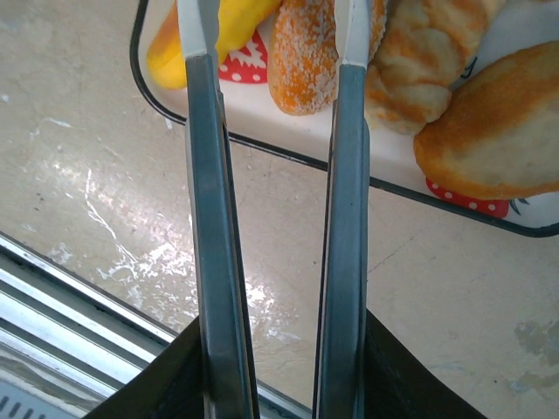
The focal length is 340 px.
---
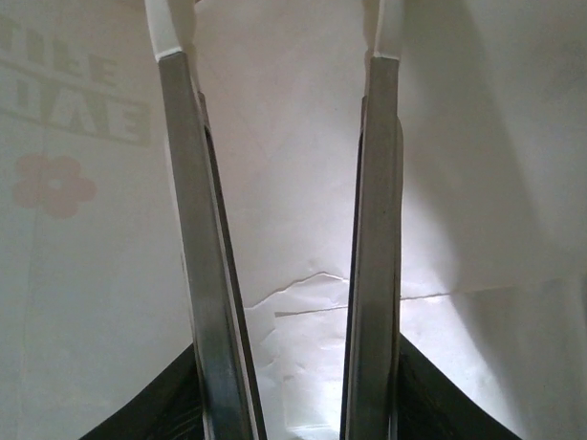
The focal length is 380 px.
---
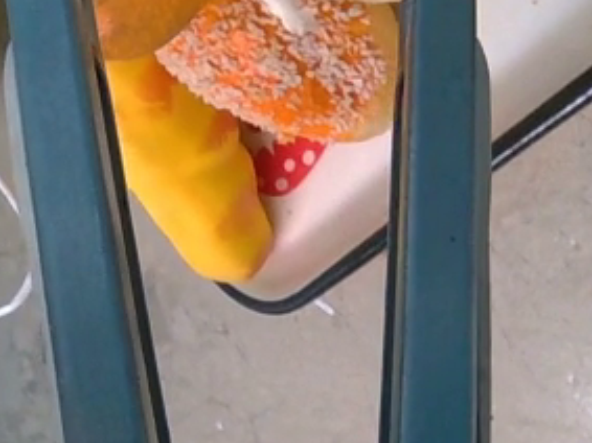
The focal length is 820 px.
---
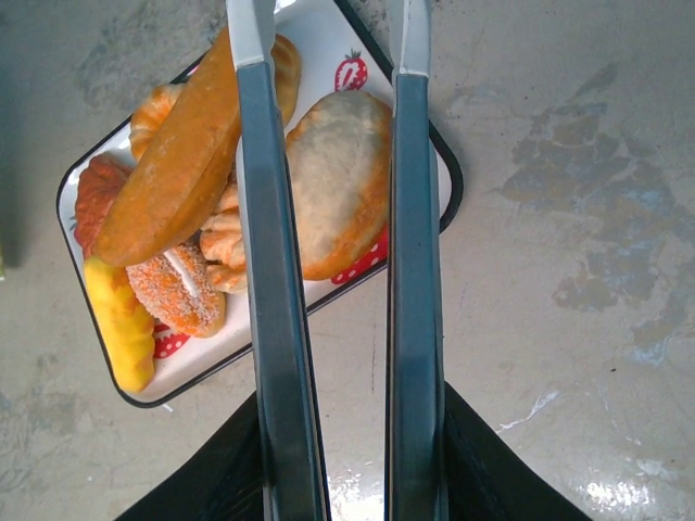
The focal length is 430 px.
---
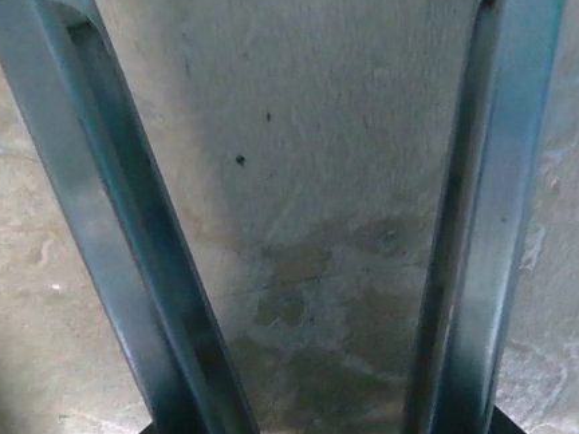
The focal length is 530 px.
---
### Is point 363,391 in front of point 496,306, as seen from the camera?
no

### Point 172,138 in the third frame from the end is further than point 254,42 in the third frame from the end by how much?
roughly 4.0 cm

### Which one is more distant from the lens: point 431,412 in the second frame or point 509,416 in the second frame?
point 509,416 in the second frame

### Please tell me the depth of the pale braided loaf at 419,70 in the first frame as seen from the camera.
roughly 20.4 cm

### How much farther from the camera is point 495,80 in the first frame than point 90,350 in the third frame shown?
13.0 cm

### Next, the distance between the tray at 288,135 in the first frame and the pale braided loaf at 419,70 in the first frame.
roughly 9.5 cm

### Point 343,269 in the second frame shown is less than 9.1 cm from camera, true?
no

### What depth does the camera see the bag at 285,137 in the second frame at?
roughly 20.4 cm

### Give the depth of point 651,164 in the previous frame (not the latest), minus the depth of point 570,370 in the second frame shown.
13.3 cm

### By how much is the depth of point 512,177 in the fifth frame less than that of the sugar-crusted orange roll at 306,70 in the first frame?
12.3 cm

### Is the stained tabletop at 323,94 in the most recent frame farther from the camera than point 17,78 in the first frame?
no

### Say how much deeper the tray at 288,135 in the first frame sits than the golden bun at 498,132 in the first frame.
roughly 4.9 cm

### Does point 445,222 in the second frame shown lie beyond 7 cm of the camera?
yes

